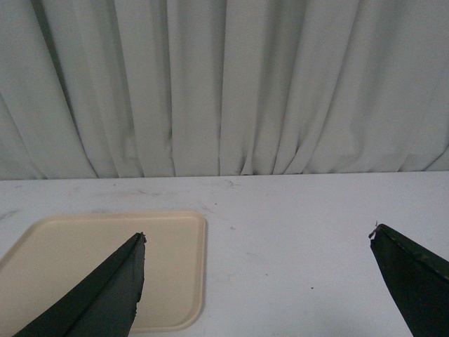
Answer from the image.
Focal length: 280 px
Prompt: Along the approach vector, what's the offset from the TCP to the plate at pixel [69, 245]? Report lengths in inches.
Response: 10.0 in

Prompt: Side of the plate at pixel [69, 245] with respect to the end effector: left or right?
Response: left

